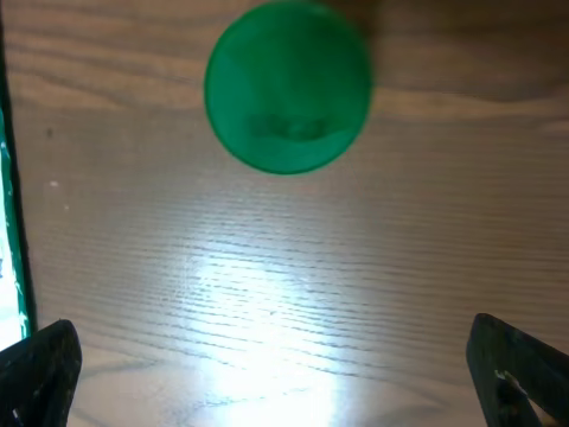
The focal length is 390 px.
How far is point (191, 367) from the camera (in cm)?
27.7
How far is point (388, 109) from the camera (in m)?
0.219
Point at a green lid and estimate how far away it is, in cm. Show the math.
Pixel: (287, 81)
Opposite edges: (205, 87), (370, 87)
Size in pixels = 370 - 205 = 165 px
Real size ≈ 6.3 cm
Depth = focal length * real size / size in pixels = 390 * 6.3 / 165 = 14.9 cm
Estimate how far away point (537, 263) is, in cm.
22.3
